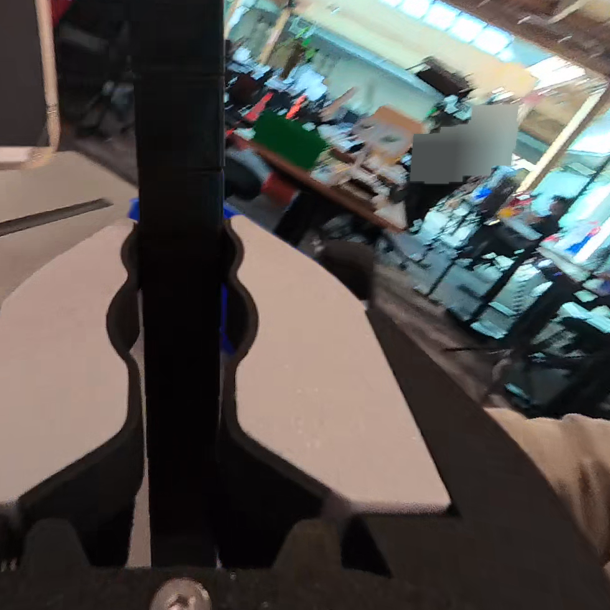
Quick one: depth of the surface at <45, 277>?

Around 9.2 cm

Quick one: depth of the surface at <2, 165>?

Around 42.0 cm

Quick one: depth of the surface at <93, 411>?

Around 7.0 cm

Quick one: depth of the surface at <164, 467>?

Around 12.8 cm

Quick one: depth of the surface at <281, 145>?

Around 192.5 cm

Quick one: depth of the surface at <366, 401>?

Around 8.2 cm

